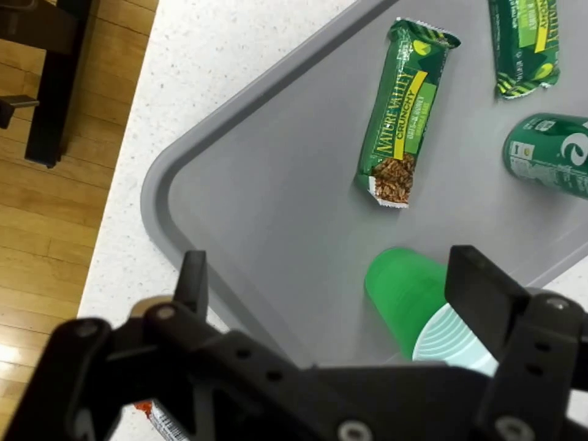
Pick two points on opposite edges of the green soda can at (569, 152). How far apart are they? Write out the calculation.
Physical size ≈ 5.6 cm
Edge pixels: (565, 192), (573, 116)
Size in pixels = √((573 − 565)² + (192 − 116)²) = 76 px
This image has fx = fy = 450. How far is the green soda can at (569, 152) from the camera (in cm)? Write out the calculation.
Distance from the camera = focal length × physical size ÷ size in pixels = 450 × 5.6 ÷ 76 = 33.2 cm
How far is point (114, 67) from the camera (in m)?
1.131
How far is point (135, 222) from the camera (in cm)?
35.9
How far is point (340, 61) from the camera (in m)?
0.343
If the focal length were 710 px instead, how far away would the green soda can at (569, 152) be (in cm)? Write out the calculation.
Distance from the camera = focal length × physical size ÷ size in pixels = 710 × 5.6 ÷ 76 = 52.3 cm
